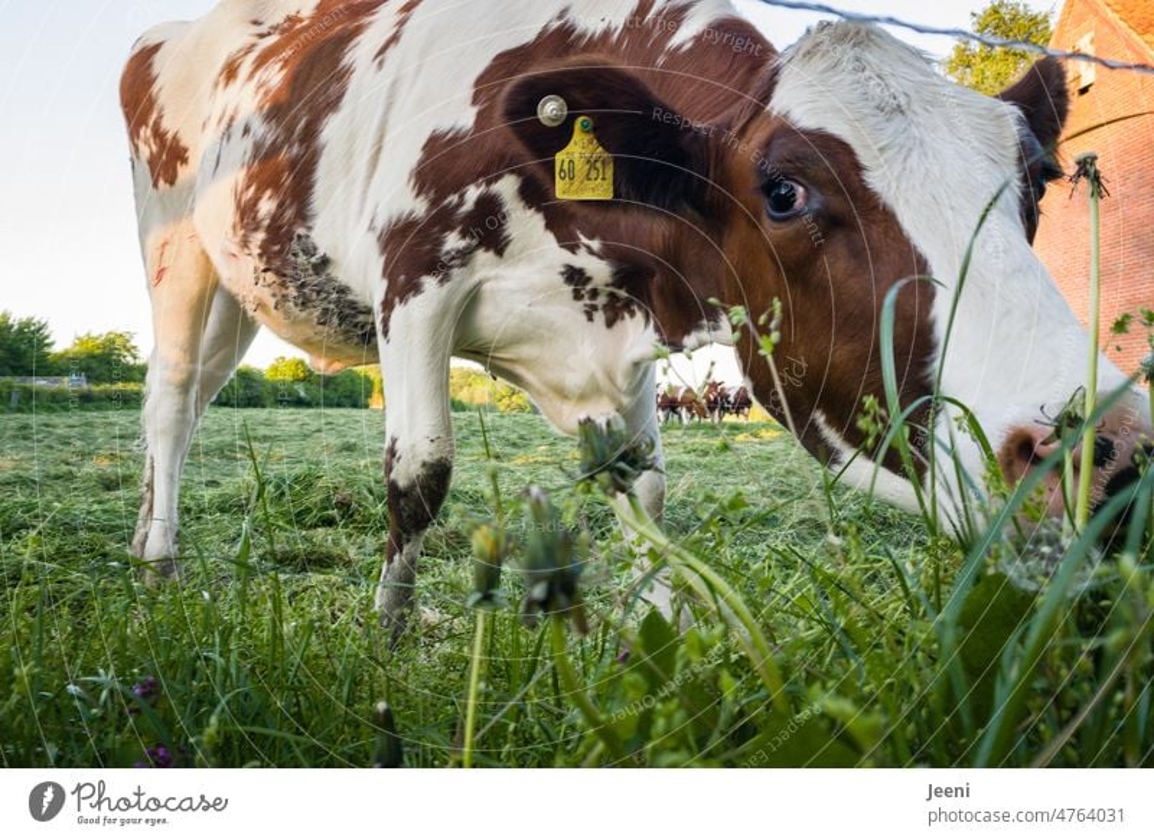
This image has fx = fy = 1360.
Is the width of the yellow ear tag at x=583, y=166 above 0.3 ft?
(1) No
(2) Yes
Answer: 1
Depth estimate for the yellow ear tag at x=583, y=166, please.
(1) 1.8 ft
(2) 4.1 ft
(3) 1.2 ft
(4) 2.7 ft
Answer: 2
